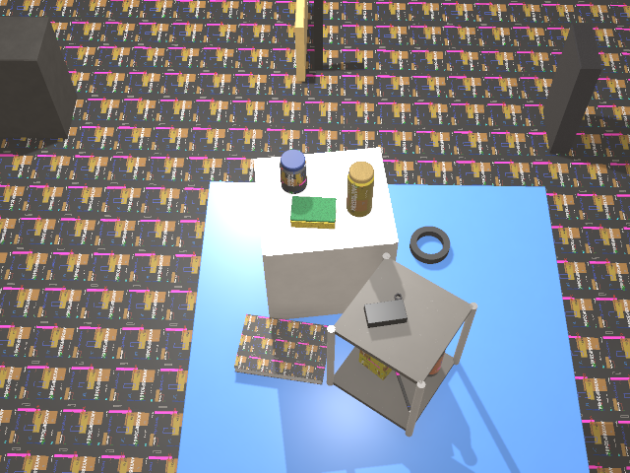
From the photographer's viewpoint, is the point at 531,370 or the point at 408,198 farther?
the point at 408,198

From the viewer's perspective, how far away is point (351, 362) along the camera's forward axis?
2.172m

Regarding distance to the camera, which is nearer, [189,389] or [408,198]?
[189,389]

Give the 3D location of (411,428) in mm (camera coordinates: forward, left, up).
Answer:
(2027, -235, -464)

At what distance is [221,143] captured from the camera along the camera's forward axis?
3494 millimetres

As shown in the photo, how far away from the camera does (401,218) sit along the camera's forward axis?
7.986 ft

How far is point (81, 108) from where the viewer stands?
11.821ft

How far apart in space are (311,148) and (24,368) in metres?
1.411

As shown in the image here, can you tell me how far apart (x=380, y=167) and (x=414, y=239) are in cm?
33.0

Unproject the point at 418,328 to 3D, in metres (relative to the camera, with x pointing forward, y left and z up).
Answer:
(1.898, -0.236, -0.209)

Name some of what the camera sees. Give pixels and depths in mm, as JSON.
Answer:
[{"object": "jar", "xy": [360, 188], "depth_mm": 1930}]

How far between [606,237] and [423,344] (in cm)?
163.1

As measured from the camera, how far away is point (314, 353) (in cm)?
217.3

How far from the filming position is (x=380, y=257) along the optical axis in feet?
6.696

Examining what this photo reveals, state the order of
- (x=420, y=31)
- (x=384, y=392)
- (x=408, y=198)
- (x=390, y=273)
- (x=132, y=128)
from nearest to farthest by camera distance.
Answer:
(x=390, y=273) < (x=384, y=392) < (x=408, y=198) < (x=132, y=128) < (x=420, y=31)

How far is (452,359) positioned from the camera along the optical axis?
2.175 metres

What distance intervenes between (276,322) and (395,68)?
1846 millimetres

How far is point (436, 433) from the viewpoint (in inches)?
82.01
